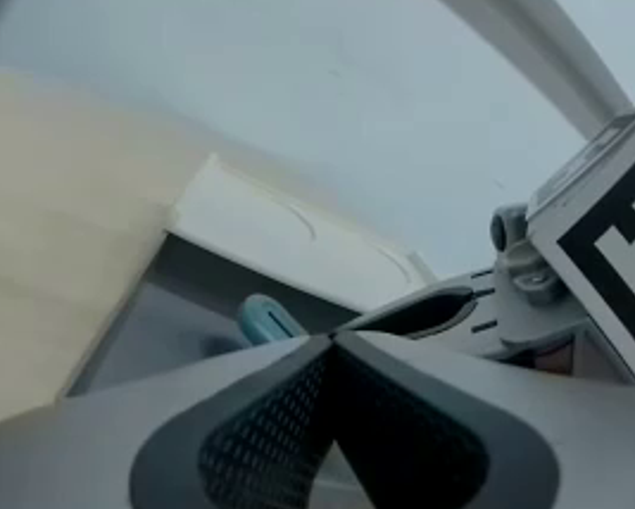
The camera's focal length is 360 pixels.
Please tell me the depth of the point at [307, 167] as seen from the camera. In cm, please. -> 89.1 centimetres
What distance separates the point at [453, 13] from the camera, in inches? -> 29.4 inches
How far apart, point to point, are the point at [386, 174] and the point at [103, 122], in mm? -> 702 millimetres
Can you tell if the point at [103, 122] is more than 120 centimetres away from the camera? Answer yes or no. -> no
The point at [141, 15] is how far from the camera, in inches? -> 24.3 inches
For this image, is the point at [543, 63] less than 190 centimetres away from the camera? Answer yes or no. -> yes
